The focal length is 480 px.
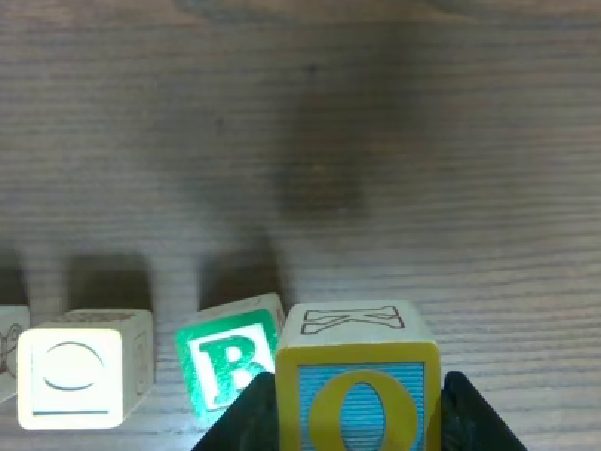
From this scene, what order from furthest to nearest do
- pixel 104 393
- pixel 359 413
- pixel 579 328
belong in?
1. pixel 579 328
2. pixel 104 393
3. pixel 359 413

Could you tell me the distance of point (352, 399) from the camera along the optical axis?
7.9cm

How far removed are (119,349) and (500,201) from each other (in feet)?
0.452

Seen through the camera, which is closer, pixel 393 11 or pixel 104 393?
pixel 104 393

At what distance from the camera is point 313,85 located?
174 millimetres

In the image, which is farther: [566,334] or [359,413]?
[566,334]

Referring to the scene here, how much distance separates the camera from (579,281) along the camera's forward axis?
172 millimetres

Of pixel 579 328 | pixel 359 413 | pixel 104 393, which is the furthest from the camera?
pixel 579 328

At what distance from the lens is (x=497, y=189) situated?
0.172 metres

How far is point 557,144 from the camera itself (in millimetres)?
171

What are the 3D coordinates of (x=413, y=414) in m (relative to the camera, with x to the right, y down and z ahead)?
(0.019, 0.031, 0.078)

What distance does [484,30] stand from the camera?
172 mm

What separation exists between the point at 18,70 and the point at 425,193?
0.148 meters

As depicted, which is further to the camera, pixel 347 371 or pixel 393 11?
pixel 393 11

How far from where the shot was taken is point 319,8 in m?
0.173

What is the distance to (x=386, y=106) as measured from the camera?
0.173m

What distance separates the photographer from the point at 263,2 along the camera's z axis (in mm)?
174

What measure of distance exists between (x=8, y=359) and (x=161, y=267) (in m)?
0.055

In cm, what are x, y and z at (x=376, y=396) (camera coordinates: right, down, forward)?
(1.3, 2.8, 7.9)

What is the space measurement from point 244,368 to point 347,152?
0.269 ft

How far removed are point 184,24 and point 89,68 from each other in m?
0.036

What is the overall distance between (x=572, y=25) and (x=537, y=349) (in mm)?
122

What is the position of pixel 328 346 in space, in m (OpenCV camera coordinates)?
(0.005, 0.020, 0.081)
